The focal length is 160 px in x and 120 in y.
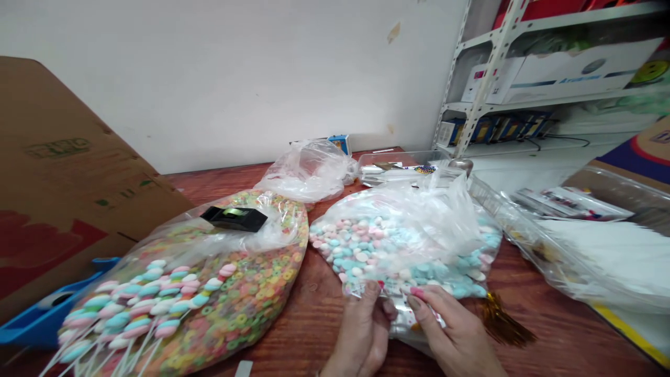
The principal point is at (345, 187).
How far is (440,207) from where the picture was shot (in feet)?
1.273

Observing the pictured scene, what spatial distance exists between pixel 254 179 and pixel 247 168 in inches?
8.41

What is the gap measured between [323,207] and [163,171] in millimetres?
1264

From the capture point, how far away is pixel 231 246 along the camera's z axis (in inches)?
15.37

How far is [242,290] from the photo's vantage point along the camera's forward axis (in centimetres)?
33.3

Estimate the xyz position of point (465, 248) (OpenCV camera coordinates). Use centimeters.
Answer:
(21.9, 14.8, 30.1)

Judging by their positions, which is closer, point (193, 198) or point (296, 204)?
point (296, 204)

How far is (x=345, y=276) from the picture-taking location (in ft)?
1.250

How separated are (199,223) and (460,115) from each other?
141.0 centimetres

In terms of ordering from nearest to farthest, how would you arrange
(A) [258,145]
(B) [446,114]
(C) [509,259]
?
(C) [509,259] < (B) [446,114] < (A) [258,145]

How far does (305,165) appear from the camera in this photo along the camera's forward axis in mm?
700

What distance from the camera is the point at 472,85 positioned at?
793 millimetres

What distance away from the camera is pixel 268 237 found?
0.388 meters

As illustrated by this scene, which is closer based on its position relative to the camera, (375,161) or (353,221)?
(353,221)

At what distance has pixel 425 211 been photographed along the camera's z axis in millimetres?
398

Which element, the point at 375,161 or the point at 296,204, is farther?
the point at 375,161

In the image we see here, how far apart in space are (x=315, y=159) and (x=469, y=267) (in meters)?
0.648

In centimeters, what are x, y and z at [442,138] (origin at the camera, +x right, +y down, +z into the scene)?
(62.2, -41.4, 104.9)

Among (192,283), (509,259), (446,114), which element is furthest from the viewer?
(446,114)

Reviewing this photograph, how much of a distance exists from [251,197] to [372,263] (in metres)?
0.472

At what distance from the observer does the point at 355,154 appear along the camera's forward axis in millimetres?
1145

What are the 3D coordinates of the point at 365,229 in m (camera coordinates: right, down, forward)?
(0.053, 0.147, 0.437)

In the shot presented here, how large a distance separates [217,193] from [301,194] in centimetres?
64.3
